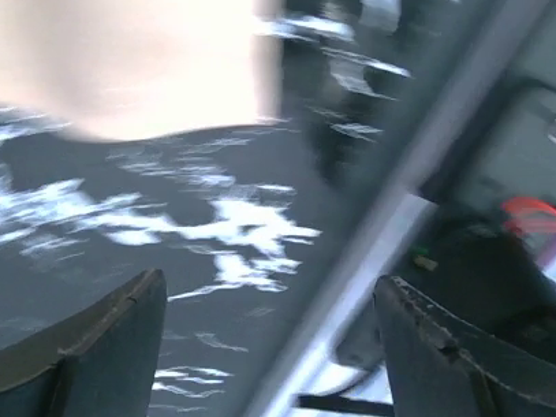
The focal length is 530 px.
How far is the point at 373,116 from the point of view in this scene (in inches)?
9.20

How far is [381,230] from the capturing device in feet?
0.916

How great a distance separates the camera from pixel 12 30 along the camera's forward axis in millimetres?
187

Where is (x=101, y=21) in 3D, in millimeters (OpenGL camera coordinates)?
(-63, 67, -190)

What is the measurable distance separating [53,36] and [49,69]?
0.043 feet

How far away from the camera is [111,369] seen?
10.1 centimetres

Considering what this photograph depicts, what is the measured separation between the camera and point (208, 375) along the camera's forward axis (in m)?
0.336

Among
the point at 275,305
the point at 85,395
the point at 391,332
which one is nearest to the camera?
the point at 85,395

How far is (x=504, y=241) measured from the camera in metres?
0.269

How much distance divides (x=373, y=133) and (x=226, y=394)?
209mm

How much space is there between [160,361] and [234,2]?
0.217 m

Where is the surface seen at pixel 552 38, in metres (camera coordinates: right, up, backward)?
(0.115, 0.071, -0.223)

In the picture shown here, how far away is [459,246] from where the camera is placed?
0.889 ft

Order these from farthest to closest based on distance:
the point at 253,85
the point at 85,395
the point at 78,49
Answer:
the point at 253,85, the point at 78,49, the point at 85,395

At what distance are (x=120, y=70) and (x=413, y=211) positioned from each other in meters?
0.157

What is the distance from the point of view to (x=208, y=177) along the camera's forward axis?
240 millimetres

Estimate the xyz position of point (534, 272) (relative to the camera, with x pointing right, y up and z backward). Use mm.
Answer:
(123, -31, -254)

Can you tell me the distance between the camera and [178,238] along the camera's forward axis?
0.260 metres

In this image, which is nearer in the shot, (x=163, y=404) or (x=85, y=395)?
(x=85, y=395)

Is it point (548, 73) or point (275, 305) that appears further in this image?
point (275, 305)

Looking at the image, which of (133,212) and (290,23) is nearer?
(290,23)

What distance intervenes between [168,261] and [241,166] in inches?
2.65

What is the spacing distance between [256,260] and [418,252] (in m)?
0.088
